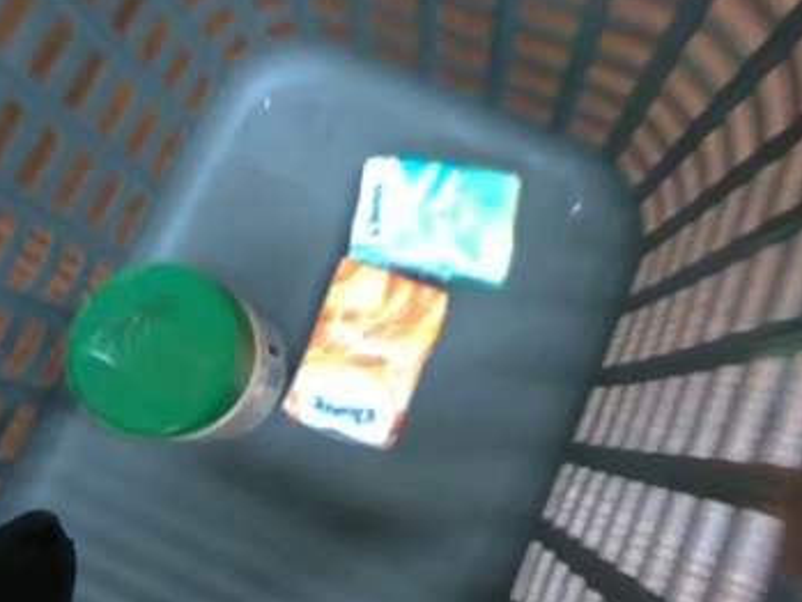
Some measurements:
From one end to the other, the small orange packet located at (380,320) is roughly 79 mm.
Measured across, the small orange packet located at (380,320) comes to 51 mm.
